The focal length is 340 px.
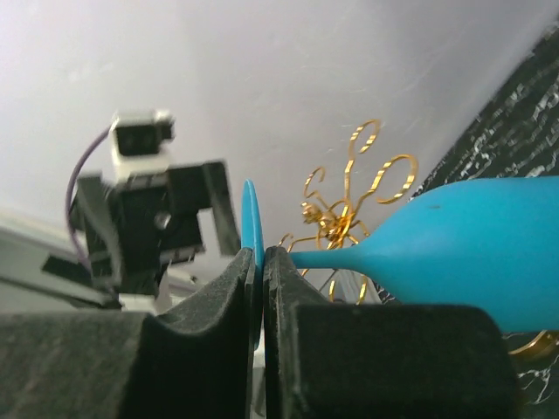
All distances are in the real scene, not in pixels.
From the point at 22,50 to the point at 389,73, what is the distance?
672mm

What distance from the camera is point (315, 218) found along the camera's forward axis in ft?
1.25

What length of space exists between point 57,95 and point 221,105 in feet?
1.02

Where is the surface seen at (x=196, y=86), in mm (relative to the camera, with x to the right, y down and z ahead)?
(-161, -241, 656)

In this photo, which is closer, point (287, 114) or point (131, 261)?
point (131, 261)

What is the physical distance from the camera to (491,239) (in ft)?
0.48

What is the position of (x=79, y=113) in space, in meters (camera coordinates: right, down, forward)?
(-0.394, -0.194, 0.669)

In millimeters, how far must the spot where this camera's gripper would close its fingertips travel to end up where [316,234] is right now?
711

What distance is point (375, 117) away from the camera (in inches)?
27.81

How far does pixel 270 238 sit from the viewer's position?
0.86 m

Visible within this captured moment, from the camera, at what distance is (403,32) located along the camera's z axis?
0.62 meters

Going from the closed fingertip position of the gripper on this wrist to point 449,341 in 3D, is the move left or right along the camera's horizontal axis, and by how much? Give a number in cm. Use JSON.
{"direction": "right", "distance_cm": 2.4}

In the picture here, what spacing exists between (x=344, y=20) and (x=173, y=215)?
1.596 ft

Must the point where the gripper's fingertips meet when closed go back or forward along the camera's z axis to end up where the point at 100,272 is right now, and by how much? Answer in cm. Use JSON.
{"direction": "forward", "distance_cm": 16.5}

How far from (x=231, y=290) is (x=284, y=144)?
659mm

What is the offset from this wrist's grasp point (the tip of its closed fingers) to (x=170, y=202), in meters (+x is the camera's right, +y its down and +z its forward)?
(-0.103, -0.027, 0.200)

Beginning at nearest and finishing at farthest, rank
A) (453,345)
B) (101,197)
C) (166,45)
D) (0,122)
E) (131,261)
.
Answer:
(453,345) → (101,197) → (131,261) → (166,45) → (0,122)

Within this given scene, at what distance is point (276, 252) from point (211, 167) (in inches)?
9.84

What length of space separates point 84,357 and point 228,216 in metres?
0.30

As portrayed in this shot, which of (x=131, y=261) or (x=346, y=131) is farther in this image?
(x=346, y=131)

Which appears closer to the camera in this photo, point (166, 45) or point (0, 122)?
point (166, 45)

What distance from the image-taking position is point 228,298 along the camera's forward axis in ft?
0.28

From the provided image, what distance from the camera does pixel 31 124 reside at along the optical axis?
2.211 ft

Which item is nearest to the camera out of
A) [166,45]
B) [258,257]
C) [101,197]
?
[258,257]

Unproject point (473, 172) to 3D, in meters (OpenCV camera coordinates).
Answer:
(0.355, -0.074, 0.625)

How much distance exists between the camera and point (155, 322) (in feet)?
0.13

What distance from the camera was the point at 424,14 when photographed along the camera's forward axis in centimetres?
60.9
